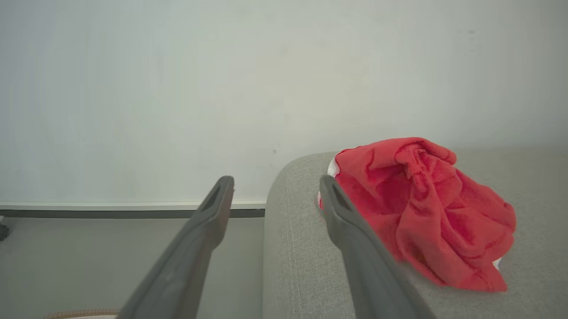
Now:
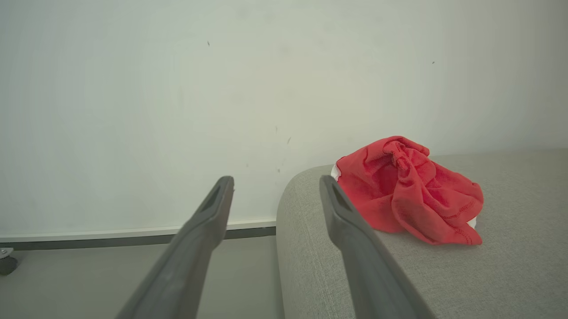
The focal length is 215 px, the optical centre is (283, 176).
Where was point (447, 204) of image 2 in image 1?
[471, 241]
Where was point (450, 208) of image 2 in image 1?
[474, 246]
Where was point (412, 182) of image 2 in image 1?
[428, 211]
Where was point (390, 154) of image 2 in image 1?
[404, 165]
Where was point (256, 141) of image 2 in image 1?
[249, 116]
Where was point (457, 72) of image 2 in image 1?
[500, 46]
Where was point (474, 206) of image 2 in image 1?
[504, 241]
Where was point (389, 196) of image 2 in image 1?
[396, 216]
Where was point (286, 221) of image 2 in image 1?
[272, 219]
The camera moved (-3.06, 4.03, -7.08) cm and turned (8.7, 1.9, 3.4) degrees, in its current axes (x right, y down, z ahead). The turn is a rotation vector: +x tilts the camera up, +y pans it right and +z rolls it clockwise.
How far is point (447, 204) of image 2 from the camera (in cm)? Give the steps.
Same point in image 1: (471, 241)
Lens distortion: too large to triangulate
Estimated depth ≈ 24.6 cm
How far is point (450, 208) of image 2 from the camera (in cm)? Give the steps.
Same point in image 1: (474, 246)
Lens distortion: too large to triangulate
Estimated depth ≈ 24.2 cm
